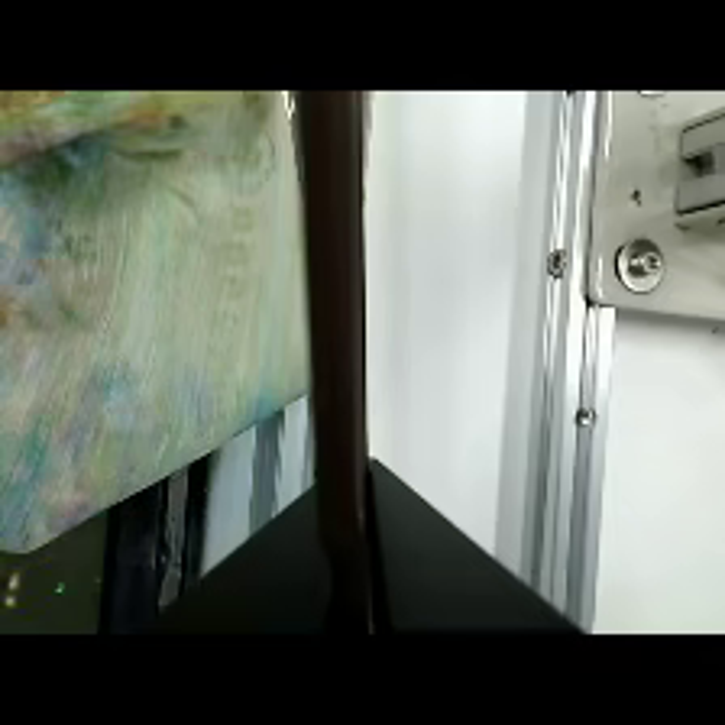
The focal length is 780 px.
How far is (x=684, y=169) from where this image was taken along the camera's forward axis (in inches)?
11.68

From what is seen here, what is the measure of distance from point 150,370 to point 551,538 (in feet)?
0.520

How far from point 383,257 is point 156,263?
0.080 meters

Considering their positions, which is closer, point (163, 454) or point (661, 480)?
point (163, 454)

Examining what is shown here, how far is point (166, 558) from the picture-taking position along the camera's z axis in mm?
245

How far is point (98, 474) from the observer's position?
0.216 meters

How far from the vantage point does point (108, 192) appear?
8.14 inches

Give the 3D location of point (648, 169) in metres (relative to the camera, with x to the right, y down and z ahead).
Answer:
(0.116, -0.077, 0.292)

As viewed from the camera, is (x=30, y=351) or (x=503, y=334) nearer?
(x=30, y=351)

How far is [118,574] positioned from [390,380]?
0.353 ft

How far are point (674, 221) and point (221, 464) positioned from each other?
19.1 centimetres

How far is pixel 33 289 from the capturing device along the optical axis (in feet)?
0.647

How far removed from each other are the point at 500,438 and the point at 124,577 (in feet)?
0.449

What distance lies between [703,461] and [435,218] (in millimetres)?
151

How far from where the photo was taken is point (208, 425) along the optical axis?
0.749 ft

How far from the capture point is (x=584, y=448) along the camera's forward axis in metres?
0.290

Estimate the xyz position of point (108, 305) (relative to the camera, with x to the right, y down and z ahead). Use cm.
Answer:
(-6.2, -1.9, 21.1)

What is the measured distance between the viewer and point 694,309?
29.8cm

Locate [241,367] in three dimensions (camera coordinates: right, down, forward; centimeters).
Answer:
(-2.9, -0.2, 23.3)

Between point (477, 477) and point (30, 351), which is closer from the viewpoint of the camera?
point (30, 351)

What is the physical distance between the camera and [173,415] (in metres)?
0.223
